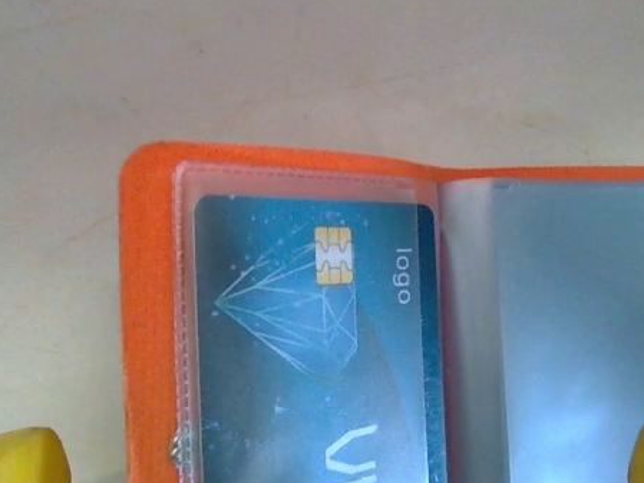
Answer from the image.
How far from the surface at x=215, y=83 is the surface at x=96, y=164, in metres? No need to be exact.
Around 0.03 meters, point to point.
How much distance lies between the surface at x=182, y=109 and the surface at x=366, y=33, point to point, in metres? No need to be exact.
~0.05 meters
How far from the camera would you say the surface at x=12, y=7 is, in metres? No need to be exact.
About 0.13 meters from the camera.
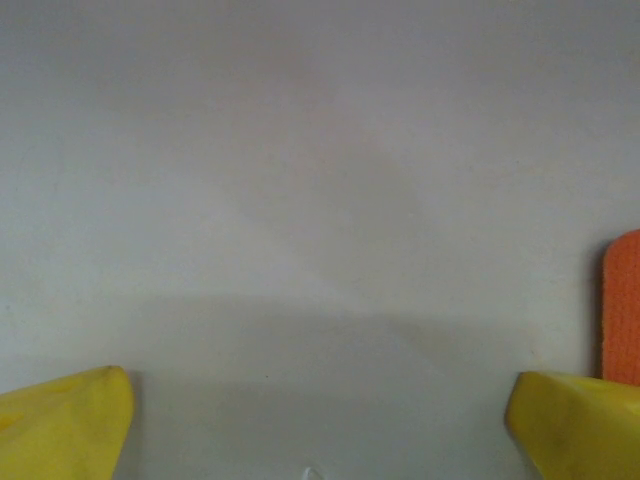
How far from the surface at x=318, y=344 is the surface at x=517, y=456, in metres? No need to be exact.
Around 0.05 meters, point to point.
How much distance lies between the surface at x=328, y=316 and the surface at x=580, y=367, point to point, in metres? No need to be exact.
~0.06 meters
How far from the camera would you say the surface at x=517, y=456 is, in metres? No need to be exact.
About 0.09 meters from the camera.
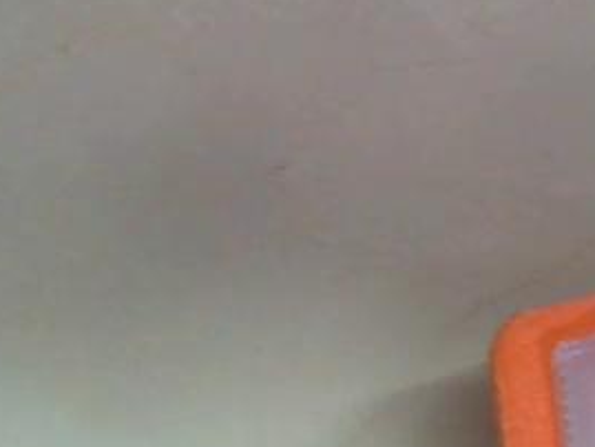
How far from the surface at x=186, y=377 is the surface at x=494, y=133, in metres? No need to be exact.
Around 0.07 meters, point to point.
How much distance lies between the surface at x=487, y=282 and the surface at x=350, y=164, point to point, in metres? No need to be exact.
~0.03 meters
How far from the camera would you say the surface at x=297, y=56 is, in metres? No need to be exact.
About 0.16 meters from the camera.
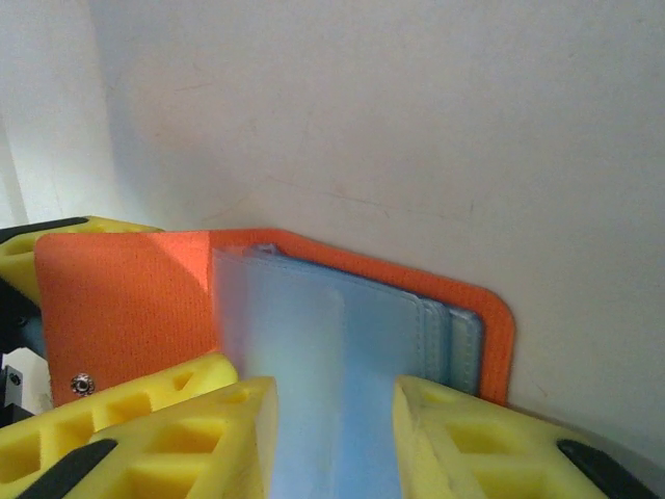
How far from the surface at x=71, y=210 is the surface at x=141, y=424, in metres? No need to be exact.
Around 0.32 meters, point to point.
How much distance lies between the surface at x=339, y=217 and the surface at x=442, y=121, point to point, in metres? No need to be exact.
~0.04 meters
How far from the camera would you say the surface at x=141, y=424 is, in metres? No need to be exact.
About 0.07 meters from the camera.
